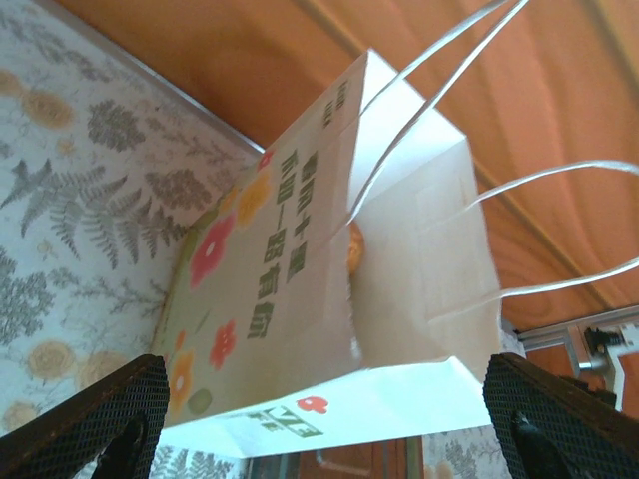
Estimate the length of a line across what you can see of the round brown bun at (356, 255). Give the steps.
Physical size: about 3.9 cm
Endpoints: (355, 272), (358, 226)
Size in pixels = sqrt((358 - 355)^2 + (272 - 226)^2) = 46 px
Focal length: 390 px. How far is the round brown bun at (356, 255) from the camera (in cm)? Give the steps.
Distance = focal length * physical size / size in pixels = 390 * 3.9 / 46 = 33.1 cm
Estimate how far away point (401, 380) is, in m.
0.179
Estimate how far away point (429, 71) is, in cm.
46.4
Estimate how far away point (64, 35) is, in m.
0.404
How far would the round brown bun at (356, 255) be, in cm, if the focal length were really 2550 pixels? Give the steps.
Distance = focal length * physical size / size in pixels = 2550 * 3.9 / 46 = 216.2 cm
